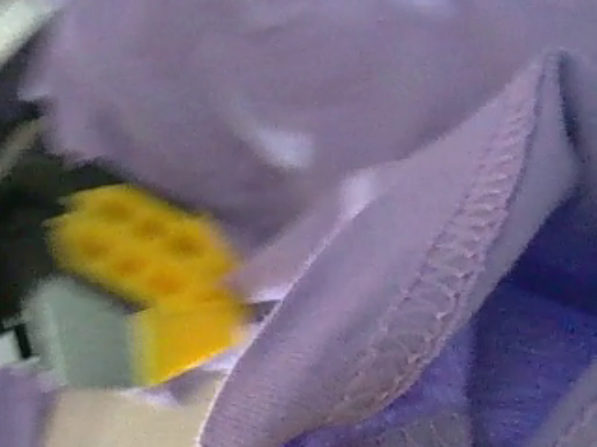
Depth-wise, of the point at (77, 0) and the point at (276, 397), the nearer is the point at (276, 397).
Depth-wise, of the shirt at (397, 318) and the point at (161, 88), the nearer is the shirt at (397, 318).
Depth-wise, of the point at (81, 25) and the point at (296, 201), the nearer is the point at (296, 201).
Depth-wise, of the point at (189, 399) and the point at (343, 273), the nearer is the point at (343, 273).
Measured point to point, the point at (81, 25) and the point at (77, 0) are 16 millimetres apart.
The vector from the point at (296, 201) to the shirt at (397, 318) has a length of 170 millimetres.
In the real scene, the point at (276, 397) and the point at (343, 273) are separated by 20 millimetres, point to point.
